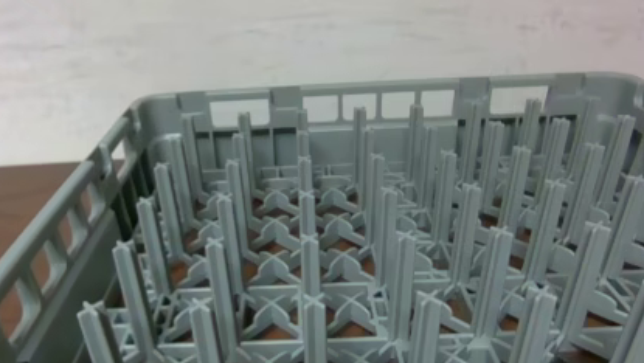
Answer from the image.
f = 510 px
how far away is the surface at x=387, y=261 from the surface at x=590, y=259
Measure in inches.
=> 4.7 inches
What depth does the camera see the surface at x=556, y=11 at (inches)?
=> 22.6 inches
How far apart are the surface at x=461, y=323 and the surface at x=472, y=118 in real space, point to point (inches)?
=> 8.7 inches
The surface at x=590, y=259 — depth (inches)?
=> 11.7 inches
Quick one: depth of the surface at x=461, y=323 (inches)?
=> 12.9 inches
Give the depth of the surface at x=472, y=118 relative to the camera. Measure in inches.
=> 19.0 inches
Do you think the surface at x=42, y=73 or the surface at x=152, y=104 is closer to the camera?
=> the surface at x=152, y=104
